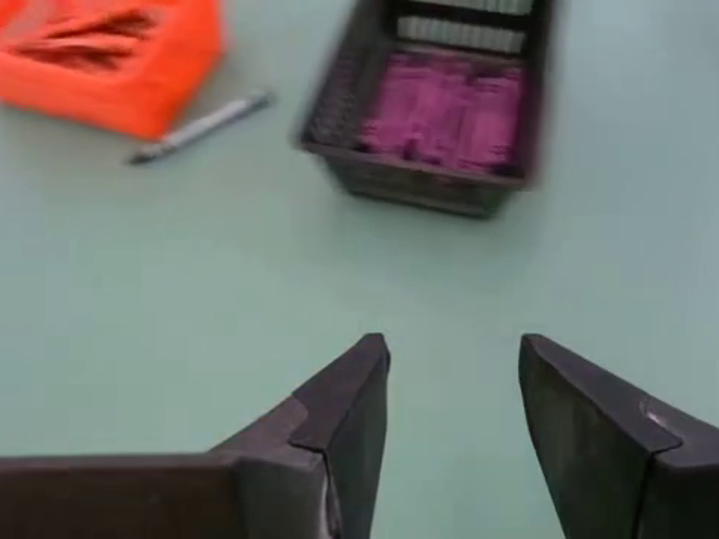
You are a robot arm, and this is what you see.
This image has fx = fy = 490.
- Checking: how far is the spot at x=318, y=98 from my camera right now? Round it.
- 24 cm.
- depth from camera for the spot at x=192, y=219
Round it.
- 27 cm.
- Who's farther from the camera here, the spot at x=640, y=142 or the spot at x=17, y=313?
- The spot at x=640, y=142.
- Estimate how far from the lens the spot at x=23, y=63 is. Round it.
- 26 cm.
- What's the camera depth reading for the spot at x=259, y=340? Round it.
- 24 cm.
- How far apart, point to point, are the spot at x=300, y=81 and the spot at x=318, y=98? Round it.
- 10 cm.
